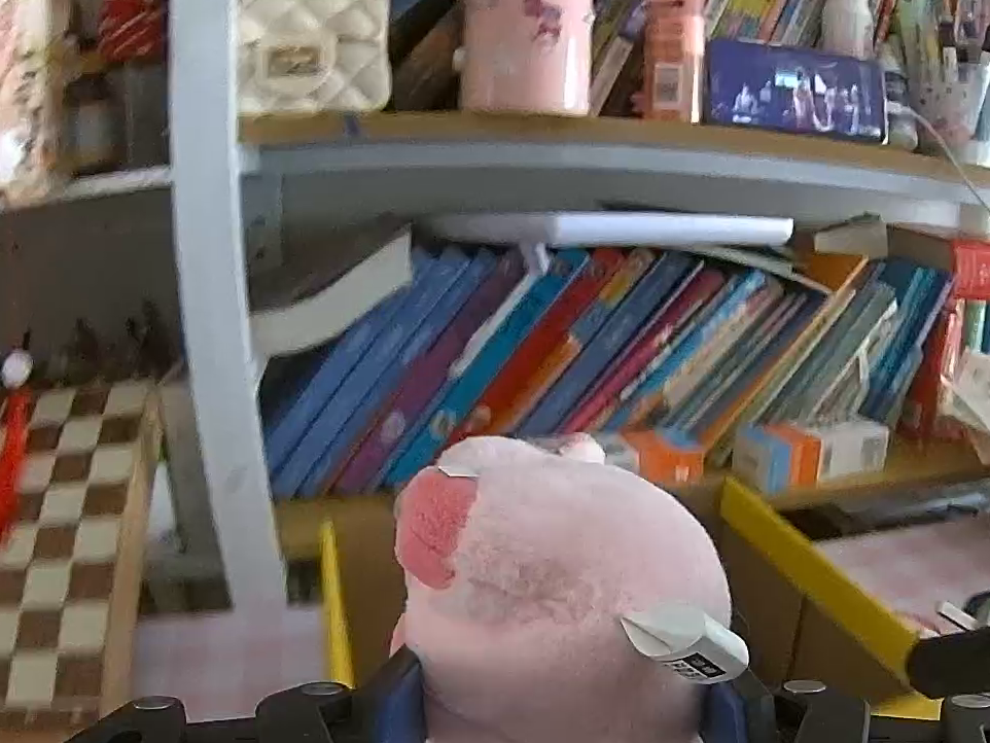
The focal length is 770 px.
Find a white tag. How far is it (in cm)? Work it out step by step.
Pixel: (677, 637)
Edge pixels: (636, 613), (743, 671)
Size in pixels = sqrt((743 - 636)^2 + (671 - 613)^2) = 122 px
Real size: about 1.9 cm
Depth = focal length * real size / size in pixels = 770 * 1.9 / 122 = 12.0 cm
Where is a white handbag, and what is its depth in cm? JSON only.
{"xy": [311, 42], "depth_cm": 40.4}
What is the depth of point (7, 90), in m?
0.316
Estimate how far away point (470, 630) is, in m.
0.121
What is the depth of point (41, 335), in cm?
64.0
